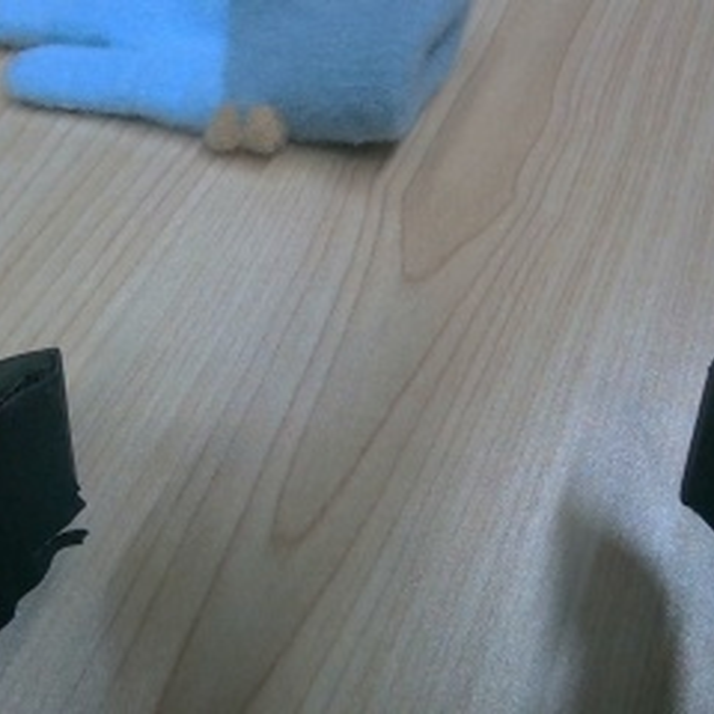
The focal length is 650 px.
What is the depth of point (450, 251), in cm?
13.6
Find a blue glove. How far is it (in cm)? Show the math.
Location: (254, 72)
Edge pixels: (7, 75), (444, 75)
Apparent size = 444 - 7 = 437 px
Physical size ~ 11.0 cm
Distance = focal length * physical size / apparent size = 650 * 11.0 / 437 = 16.4 cm
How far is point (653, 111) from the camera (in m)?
0.156
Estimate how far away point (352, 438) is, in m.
0.115
